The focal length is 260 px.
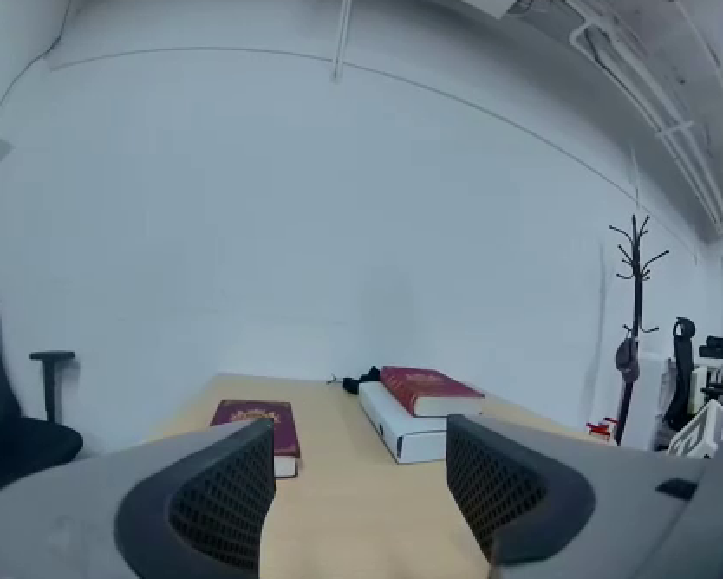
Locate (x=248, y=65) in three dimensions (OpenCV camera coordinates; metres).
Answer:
(-0.479, -0.959, 0.866)

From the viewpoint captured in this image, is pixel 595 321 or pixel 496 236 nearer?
pixel 496 236

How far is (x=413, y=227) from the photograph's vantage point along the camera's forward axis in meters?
1.007

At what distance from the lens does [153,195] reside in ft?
2.535

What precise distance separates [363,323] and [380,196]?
1.602 feet

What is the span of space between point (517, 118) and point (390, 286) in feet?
4.130

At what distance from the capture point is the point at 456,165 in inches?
42.30

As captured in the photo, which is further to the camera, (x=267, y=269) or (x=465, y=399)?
(x=267, y=269)

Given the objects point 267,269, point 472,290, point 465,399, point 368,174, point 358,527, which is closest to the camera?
point 358,527

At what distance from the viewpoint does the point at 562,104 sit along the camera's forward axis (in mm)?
1357

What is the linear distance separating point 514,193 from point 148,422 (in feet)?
6.085

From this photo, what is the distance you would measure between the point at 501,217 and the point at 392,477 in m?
1.164

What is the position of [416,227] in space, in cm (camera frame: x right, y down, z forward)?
(22.0, -24.4, 101.0)

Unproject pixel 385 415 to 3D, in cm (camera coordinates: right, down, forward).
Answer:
(4.9, 25.7, 50.2)

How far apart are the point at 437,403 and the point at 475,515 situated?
18.60 inches

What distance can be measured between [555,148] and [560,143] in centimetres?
9.9

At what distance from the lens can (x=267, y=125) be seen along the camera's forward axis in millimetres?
882

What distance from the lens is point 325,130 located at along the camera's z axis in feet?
3.072

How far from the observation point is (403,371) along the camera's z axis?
0.708 meters

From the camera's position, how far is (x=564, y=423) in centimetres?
122.0

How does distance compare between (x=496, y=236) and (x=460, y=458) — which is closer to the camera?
(x=460, y=458)

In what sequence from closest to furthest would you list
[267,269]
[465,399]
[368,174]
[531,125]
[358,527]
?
1. [358,527]
2. [465,399]
3. [267,269]
4. [368,174]
5. [531,125]

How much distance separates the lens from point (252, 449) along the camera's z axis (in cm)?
7.2
